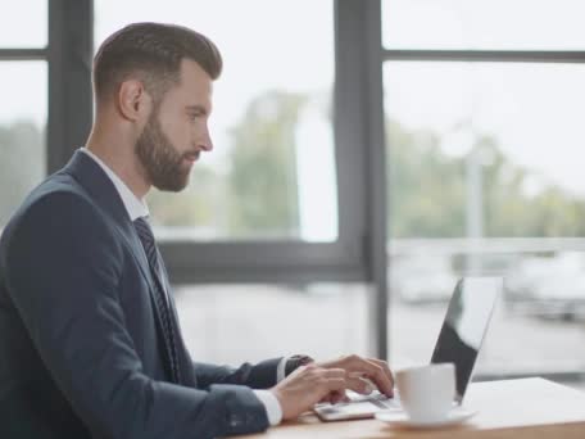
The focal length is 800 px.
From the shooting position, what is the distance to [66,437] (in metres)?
1.19

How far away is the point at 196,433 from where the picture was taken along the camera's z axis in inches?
41.3

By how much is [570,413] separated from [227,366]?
2.14 ft

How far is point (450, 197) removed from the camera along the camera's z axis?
16.1 ft

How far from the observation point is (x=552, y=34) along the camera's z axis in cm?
241

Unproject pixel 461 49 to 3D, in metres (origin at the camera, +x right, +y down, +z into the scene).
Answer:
(0.48, -0.49, 2.30)

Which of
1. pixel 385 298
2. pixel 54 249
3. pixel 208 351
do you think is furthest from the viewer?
pixel 208 351

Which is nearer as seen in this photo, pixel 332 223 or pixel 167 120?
pixel 167 120

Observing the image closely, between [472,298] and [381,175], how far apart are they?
3.37 ft

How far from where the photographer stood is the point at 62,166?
2192 millimetres

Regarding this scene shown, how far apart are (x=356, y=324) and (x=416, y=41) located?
3.69ft

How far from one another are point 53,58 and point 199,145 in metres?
0.98

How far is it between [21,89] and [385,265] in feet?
3.91

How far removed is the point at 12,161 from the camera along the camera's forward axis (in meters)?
2.52

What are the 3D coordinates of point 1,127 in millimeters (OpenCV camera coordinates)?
(-906, -286, 2454)

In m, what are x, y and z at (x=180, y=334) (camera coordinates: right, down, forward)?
(-0.19, 0.19, 1.35)

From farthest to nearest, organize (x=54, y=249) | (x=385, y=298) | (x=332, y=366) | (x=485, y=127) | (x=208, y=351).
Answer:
(x=485, y=127)
(x=208, y=351)
(x=385, y=298)
(x=332, y=366)
(x=54, y=249)

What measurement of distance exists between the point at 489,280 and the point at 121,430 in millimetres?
588

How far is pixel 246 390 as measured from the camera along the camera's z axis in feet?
3.60

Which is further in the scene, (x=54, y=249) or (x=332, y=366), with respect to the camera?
(x=332, y=366)

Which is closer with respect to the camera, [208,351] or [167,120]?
[167,120]

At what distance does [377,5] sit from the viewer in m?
2.29

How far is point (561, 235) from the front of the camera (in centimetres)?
472
